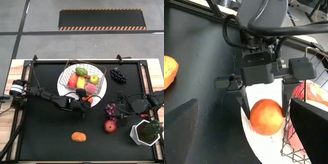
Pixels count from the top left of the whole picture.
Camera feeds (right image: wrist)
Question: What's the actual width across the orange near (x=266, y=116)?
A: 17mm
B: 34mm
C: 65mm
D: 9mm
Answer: C

